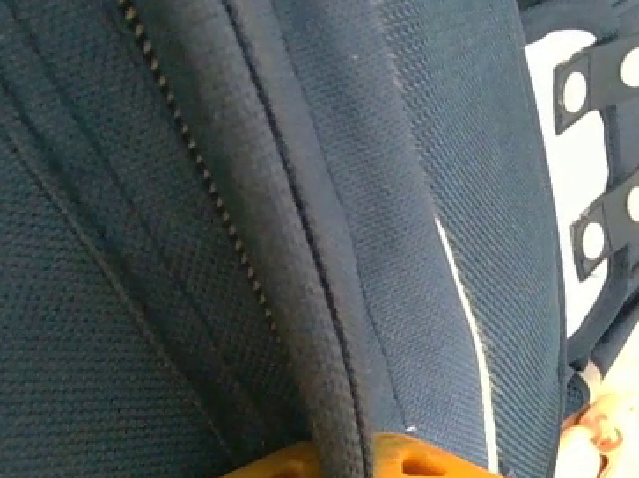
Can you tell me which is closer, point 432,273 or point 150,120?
point 150,120

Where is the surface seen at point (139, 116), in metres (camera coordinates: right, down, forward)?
(-0.018, -0.012, 0.067)

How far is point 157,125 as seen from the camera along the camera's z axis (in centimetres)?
6.8

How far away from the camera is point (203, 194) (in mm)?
72

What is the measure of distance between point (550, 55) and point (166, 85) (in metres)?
0.187

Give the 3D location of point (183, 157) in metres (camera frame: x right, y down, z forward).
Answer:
(-0.014, -0.008, 0.070)

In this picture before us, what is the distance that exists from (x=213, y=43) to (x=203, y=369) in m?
0.039

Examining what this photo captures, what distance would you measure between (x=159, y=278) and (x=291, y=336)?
0.017 metres

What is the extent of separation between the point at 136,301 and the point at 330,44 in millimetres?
37

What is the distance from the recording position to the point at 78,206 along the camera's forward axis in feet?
0.231

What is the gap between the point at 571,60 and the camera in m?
0.232

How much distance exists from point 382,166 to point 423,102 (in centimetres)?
1.6

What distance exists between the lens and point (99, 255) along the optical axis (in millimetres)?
73

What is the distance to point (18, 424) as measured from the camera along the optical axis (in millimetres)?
71

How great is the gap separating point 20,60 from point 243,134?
0.022 metres

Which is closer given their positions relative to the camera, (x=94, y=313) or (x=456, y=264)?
(x=94, y=313)

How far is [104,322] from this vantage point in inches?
2.95

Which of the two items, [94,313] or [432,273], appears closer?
[94,313]

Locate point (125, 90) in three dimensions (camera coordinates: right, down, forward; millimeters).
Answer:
(-19, -14, 66)

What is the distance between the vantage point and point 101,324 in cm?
7.5

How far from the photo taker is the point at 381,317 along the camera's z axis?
0.320 feet
